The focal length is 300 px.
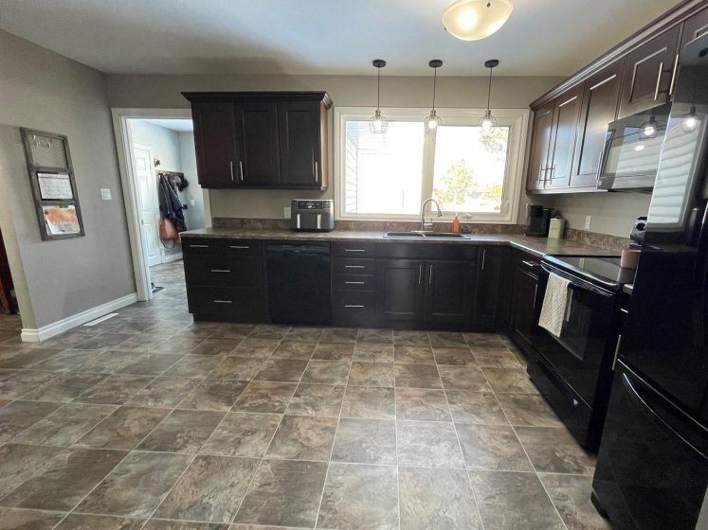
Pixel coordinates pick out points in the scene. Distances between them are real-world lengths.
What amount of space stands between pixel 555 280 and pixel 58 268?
4205 mm

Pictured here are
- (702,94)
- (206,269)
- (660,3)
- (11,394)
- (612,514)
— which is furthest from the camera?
(206,269)

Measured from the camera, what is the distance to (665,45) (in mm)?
1526

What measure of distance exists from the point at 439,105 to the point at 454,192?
0.93 metres

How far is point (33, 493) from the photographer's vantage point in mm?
1430

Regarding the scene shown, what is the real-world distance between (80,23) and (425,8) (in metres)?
2.58

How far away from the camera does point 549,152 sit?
107 inches

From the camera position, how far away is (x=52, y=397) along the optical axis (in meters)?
2.10

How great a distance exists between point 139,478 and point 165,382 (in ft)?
2.75

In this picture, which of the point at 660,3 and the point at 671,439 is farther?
the point at 660,3

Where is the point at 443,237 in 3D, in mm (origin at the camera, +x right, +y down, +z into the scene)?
(909, -281, 2980)

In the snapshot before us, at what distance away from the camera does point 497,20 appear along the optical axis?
4.57 ft

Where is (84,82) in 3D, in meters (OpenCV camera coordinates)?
(-2.69, -1.84, 3.23)

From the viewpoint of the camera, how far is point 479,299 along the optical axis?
2.87m

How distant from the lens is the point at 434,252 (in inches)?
111

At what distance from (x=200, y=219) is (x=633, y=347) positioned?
6919 mm

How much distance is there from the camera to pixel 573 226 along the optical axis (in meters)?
2.81

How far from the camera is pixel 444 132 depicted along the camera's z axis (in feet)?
10.7

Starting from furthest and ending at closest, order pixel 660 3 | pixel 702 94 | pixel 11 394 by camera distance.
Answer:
pixel 11 394 > pixel 660 3 > pixel 702 94

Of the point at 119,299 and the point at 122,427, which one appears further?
the point at 119,299

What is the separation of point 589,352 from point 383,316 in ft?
5.94

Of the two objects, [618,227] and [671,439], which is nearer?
[671,439]

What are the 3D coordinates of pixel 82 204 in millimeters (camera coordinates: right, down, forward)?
(-2723, -610, 3246)
